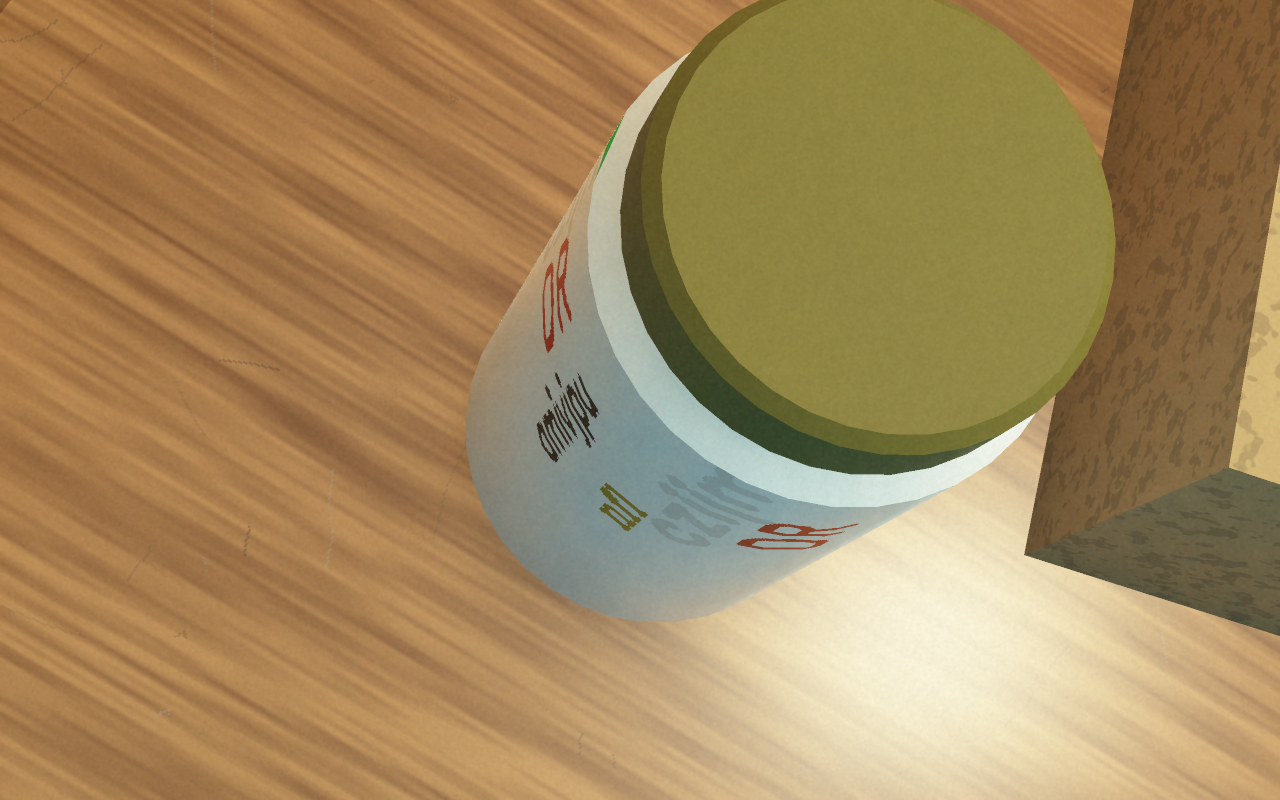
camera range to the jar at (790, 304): 23.9cm
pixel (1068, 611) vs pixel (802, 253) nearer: pixel (802, 253)
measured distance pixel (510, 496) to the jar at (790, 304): 10.1cm
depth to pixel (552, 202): 37.2cm
